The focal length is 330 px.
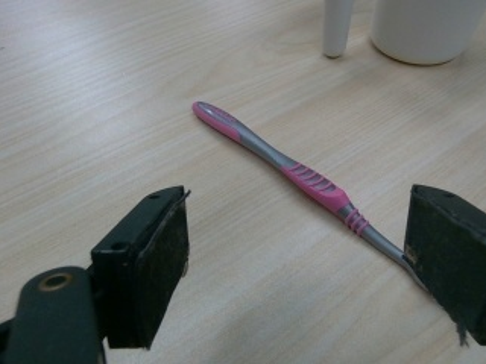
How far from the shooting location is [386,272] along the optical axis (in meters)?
0.14

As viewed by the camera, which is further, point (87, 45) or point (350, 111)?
point (87, 45)

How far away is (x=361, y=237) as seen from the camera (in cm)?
15.0

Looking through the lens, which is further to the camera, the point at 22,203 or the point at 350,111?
the point at 350,111

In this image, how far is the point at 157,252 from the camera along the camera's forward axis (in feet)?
0.25

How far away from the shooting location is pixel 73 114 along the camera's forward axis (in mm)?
224

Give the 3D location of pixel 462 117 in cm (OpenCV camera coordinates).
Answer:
(13.4, -4.0, 19.0)

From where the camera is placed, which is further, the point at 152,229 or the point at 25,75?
the point at 25,75

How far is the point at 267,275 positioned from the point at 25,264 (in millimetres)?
112

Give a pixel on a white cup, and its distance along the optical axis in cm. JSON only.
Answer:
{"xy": [427, 28], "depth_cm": 20.1}

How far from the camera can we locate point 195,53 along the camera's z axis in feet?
0.84

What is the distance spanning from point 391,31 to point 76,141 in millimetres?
217

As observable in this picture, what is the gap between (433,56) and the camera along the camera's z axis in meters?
0.21

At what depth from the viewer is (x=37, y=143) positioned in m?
0.21

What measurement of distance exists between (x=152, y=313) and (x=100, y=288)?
0.043 feet

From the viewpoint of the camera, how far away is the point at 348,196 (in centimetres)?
16.4

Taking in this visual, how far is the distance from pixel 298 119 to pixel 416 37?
0.10m

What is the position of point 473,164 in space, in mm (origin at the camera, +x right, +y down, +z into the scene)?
(125, -10, 168)
